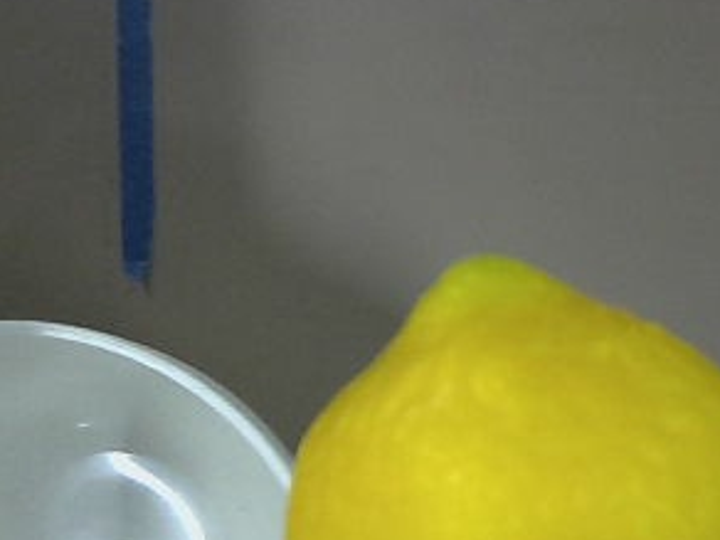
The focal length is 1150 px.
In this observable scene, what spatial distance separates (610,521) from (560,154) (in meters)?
0.202

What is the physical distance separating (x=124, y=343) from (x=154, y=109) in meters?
0.092

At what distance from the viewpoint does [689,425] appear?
14.1 cm

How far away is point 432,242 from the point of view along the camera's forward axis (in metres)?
0.330

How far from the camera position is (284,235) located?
33.6 cm

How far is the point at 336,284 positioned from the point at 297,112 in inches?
1.98

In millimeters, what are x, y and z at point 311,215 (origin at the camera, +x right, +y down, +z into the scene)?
(-14, -15, 335)

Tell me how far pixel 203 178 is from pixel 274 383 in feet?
0.206

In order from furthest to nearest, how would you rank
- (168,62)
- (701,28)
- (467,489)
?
1. (168,62)
2. (701,28)
3. (467,489)

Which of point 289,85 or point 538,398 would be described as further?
point 289,85

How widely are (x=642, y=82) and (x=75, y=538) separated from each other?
0.213 m

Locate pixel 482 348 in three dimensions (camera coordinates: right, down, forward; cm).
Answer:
(1.6, 1.0, 14.8)

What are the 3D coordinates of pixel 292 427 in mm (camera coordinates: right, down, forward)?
(-20, 47, 341)

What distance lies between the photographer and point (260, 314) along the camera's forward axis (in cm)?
33.9

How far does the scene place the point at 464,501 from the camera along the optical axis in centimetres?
13.6

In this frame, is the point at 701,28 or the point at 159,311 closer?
the point at 701,28

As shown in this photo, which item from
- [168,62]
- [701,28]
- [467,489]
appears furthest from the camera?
[168,62]

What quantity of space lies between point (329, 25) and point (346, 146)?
0.034 metres

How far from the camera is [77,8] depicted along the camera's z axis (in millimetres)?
340

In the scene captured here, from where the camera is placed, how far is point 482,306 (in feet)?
0.510

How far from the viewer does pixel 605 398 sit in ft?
0.466

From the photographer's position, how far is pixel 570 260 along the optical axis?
1.067ft
